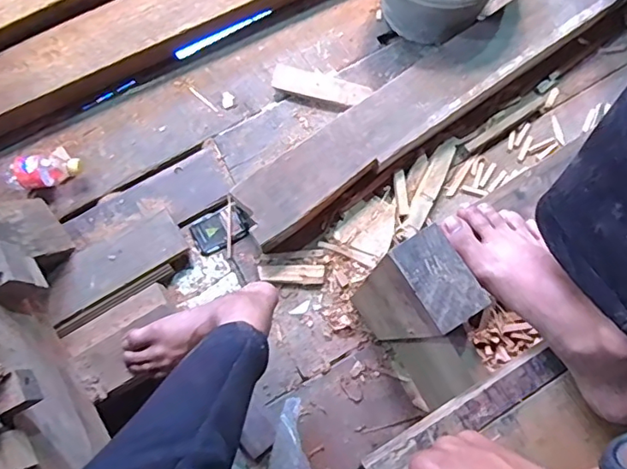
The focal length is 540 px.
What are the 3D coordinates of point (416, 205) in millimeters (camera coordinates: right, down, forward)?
(195, -54, 1019)

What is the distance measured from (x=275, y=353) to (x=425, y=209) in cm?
38.8

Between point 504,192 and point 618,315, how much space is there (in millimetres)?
199

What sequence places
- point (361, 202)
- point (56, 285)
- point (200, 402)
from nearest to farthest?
point (200, 402) < point (56, 285) < point (361, 202)

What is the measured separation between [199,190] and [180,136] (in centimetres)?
11.7

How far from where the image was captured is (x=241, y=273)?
100.8 centimetres

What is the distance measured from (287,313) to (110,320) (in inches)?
12.71

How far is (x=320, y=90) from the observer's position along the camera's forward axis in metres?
1.05

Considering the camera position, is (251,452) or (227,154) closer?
(251,452)

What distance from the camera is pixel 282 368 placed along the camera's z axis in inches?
38.57

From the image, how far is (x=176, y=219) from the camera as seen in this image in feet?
3.27

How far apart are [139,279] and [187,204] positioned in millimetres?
163

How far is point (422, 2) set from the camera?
921 mm

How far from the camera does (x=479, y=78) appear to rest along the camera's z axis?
0.99m

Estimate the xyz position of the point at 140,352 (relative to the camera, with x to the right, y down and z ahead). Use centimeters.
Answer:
(-24.2, 16.4, 75.3)

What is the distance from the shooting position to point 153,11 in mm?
1007

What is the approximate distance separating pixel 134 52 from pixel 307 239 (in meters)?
0.47

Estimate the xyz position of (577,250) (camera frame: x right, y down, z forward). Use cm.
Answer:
(20.5, 1.2, 41.8)

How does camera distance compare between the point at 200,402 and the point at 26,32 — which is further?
the point at 26,32

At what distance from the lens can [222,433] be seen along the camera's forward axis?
50.2 cm

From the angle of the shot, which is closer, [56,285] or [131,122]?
[56,285]

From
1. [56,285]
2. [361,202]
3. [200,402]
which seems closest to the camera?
[200,402]

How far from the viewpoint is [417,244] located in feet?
1.64
